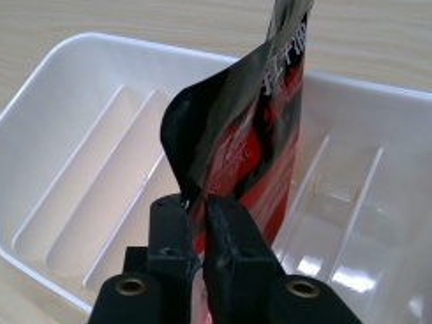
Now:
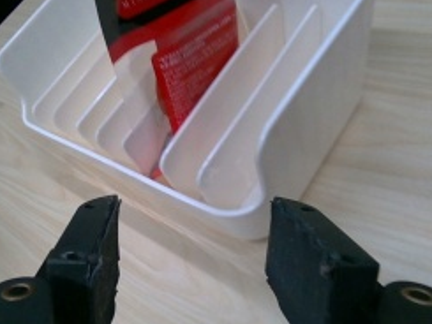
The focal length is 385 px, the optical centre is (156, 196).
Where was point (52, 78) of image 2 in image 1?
[28, 186]
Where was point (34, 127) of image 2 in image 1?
[12, 261]
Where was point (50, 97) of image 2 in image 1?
[34, 224]
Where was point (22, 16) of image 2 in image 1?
out of view
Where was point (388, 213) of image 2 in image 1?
out of view
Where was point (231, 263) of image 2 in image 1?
out of view
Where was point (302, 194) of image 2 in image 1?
out of view
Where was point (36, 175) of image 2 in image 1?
[6, 294]
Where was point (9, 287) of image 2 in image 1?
on the gripper
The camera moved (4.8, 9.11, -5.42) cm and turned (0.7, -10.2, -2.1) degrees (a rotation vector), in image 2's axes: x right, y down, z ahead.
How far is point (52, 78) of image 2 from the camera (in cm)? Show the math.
Match in image 1: (28, 186)
Lens distortion: small
Without the rotation = (28, 186) rotated by (-0.7, 10.2, 2.1) degrees = (101, 188)
Parallax in y = 188 - 78 = 110 px
Pixels from centre = 188 - 196 = -8 px
Depth = (focal length × move down - pixels from centre × move ahead) / parallax = (385 × 9.11 - (-8) × (-5.42)) / 110 = (3507.35 - 43.36) / 110 = 3463.99 / 110 = 31.5 cm
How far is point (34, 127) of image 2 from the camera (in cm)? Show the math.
Match in image 1: (12, 261)
Lens distortion: small
Without the rotation = (12, 261) rotated by (-0.7, 10.2, 2.1) degrees = (84, 259)
Parallax in y = 259 - 127 = 132 px
Pixels from centre = 259 - 196 = 63 px
Depth = (focal length × move down - pixels from centre × move ahead) / parallax = (385 × 9.11 - 63 × (-5.42)) / 132 = (3507.35 - (-341.46)) / 132 = 3848.81 / 132 = 29.2 cm
